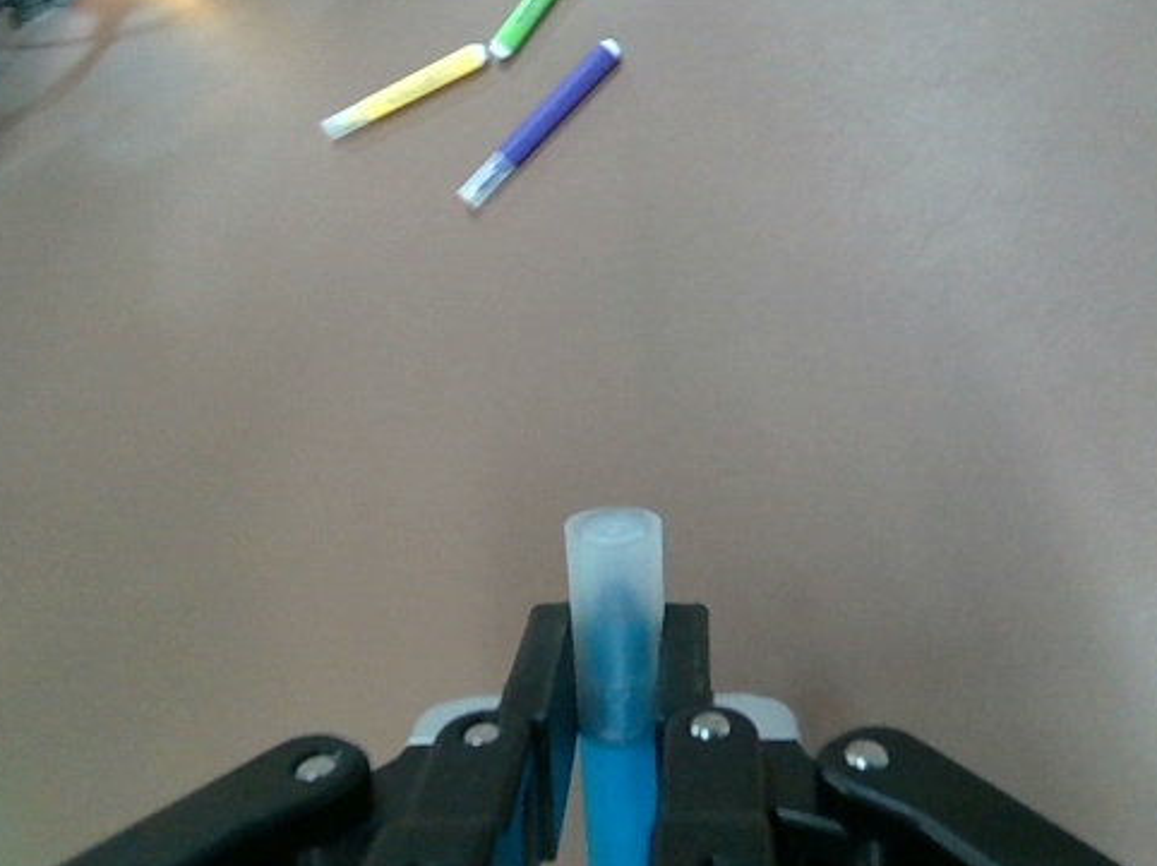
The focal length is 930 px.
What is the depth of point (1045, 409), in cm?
37.5
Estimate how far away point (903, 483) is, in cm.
38.5
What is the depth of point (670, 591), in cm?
40.5
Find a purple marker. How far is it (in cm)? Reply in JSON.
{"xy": [560, 104], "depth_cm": 56.2}
